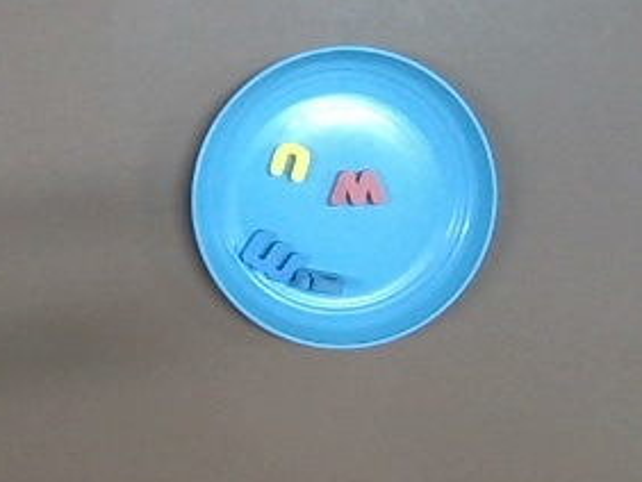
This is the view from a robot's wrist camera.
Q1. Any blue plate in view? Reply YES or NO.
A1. YES

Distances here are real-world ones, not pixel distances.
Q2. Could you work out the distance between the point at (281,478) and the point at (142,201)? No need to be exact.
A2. 22 centimetres

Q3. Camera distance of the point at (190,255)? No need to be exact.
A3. 59 centimetres

